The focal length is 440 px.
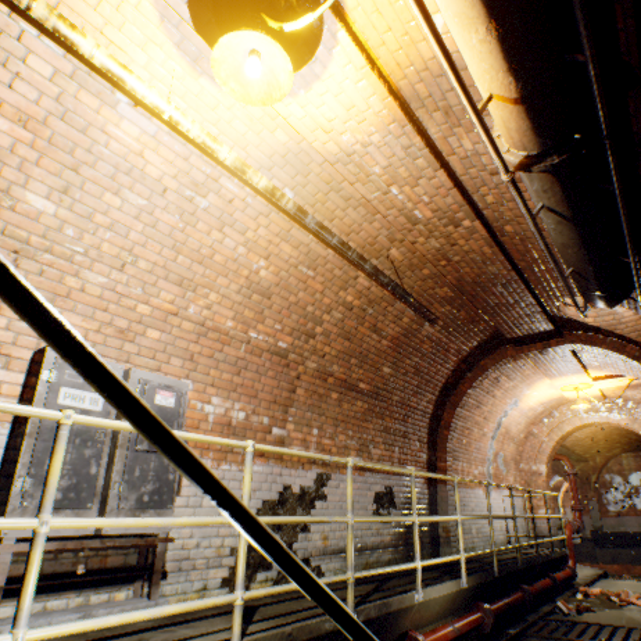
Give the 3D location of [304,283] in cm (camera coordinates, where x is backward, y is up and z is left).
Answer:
(-530, 42, 17)

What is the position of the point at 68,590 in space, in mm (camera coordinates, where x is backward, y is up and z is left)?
(-3316, -2024, 1869)

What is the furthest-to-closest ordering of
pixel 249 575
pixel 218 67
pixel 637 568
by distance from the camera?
pixel 637 568 > pixel 249 575 > pixel 218 67

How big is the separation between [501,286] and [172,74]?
185 inches

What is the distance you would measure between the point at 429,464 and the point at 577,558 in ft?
63.0

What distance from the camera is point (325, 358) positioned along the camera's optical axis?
6.01 m

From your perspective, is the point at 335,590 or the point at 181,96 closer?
the point at 181,96

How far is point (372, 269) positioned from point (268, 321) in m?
1.33

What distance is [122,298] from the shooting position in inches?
160

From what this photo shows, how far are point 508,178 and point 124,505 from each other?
3565mm

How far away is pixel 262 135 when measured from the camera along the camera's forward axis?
13.0ft

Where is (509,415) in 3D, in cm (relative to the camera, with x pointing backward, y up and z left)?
(-1121, -252, -499)

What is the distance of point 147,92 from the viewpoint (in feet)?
10.1

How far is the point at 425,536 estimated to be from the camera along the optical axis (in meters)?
7.59

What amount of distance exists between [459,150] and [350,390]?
3.66 metres

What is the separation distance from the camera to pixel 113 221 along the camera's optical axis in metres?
3.85

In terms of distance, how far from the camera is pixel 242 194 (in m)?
4.31

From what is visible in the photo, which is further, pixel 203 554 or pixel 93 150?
pixel 203 554

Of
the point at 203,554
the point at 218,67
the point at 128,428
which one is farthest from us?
the point at 203,554

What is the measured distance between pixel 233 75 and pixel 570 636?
8229 mm

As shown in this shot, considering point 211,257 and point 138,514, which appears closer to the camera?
point 138,514

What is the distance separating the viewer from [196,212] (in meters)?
4.21

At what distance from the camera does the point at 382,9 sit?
9.81 ft
